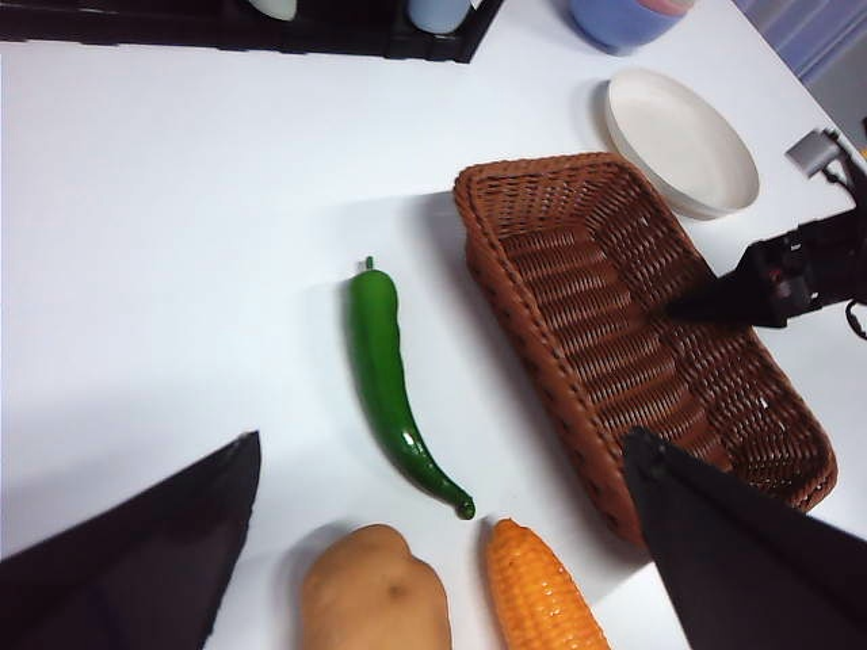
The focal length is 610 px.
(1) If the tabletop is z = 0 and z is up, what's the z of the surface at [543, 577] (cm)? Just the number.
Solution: 4.7
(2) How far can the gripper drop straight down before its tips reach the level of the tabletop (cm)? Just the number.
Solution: 21.7
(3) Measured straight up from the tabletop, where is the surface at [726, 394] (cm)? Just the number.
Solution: 5.0
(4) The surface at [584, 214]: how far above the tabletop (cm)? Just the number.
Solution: 3.3
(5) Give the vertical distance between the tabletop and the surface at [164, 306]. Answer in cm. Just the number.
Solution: 0.0
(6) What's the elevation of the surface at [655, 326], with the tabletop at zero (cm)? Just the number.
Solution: 2.9
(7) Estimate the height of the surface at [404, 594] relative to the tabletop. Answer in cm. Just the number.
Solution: 6.3
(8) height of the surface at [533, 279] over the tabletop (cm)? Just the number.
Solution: 2.4
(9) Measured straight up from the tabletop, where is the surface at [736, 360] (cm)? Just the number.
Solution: 6.8
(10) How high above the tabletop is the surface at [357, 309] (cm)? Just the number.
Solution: 2.2
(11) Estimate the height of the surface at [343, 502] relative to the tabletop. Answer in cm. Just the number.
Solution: 0.0
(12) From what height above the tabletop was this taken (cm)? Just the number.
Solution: 33.3
